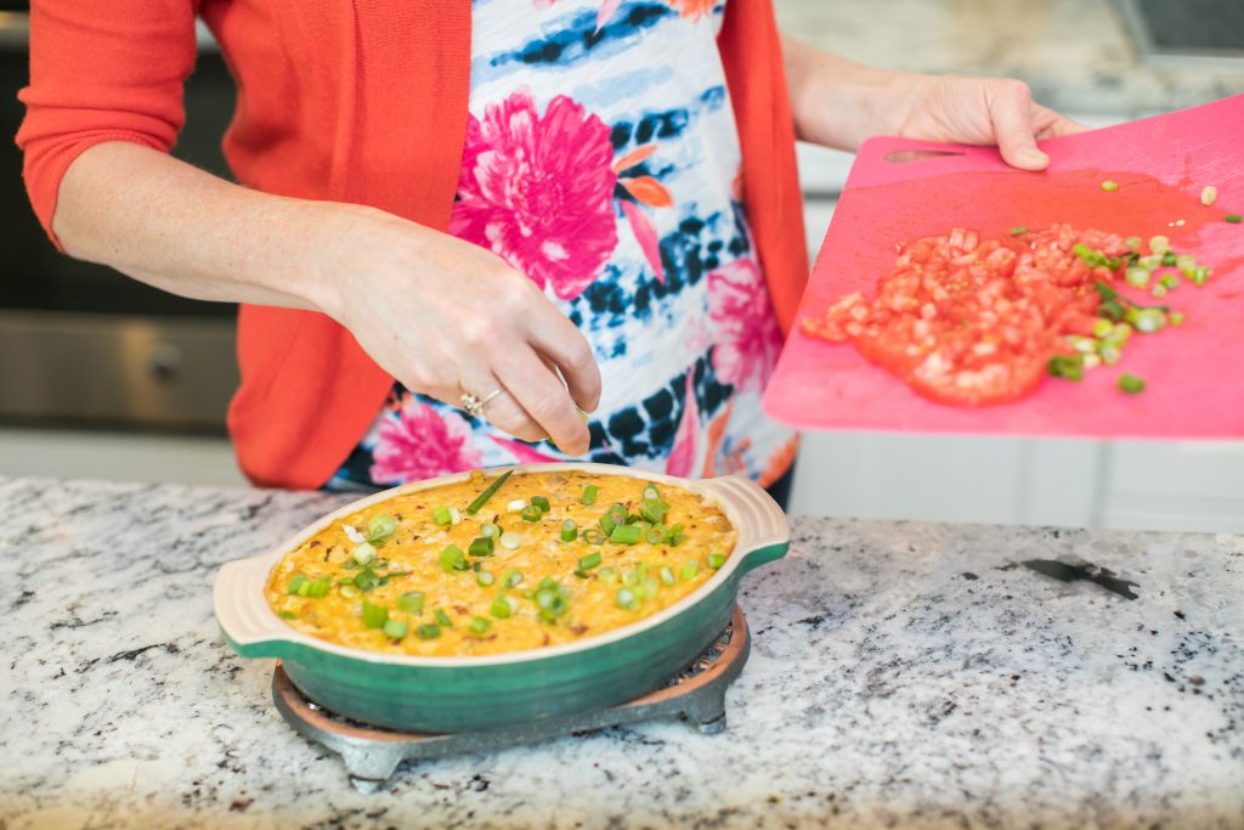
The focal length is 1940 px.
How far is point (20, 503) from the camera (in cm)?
123.2
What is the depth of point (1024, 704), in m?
0.974
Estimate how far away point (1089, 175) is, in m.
1.207
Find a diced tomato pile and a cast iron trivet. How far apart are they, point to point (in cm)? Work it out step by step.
Diced tomato pile: at (979, 310), depth ≈ 99.3 cm
Cast iron trivet: at (396, 747), depth ≈ 92.4 cm
Offset in the image plane ≈ 35.9 cm
Depth offset = 99.3 - 92.4 = 6.9 cm
Distance = sqrt(offset in the image plane^2 + depth offset^2) = sqrt(35.9^2 + 6.9^2) = 36.6 cm
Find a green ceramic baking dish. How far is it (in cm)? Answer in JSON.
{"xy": [502, 673], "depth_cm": 89.8}
